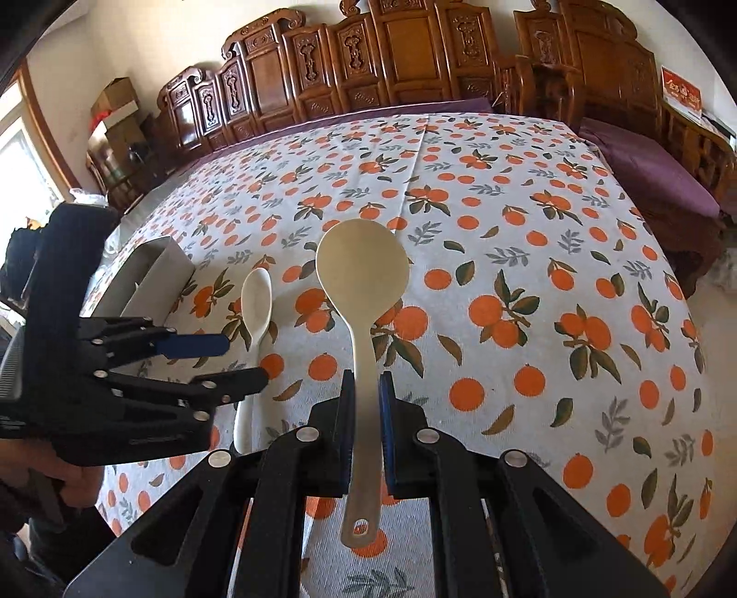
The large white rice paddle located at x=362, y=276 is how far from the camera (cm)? 15.7 cm.
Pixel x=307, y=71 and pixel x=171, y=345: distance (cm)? 137.6 cm.
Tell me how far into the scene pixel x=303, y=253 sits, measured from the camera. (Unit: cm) 27.2 cm.
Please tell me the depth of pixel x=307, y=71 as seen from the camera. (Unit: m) 0.943 m.
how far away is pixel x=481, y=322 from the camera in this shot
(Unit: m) 0.184 m.
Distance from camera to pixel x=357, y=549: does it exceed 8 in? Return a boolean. False
